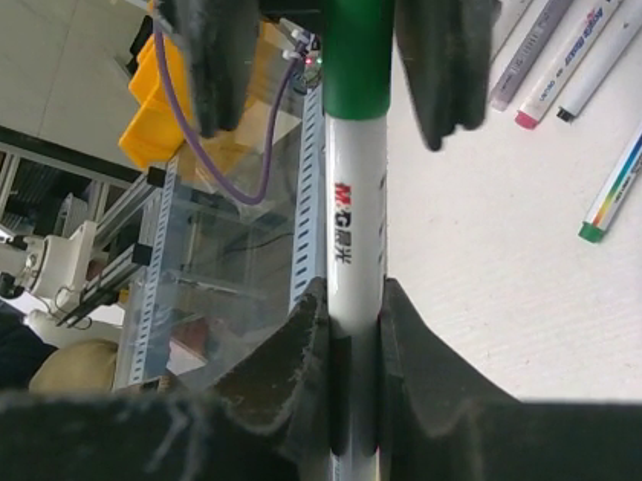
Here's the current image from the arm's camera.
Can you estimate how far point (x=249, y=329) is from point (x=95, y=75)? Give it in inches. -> I'd say 99.7 in.
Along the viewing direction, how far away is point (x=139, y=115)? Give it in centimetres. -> It's roughly 80.5 cm from the lens.
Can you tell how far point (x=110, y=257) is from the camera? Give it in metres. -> Close to 1.036 m.
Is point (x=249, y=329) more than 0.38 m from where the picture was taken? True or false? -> true
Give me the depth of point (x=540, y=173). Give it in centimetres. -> The camera is 31.2 cm from point (x=540, y=173).
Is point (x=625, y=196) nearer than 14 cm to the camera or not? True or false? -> false
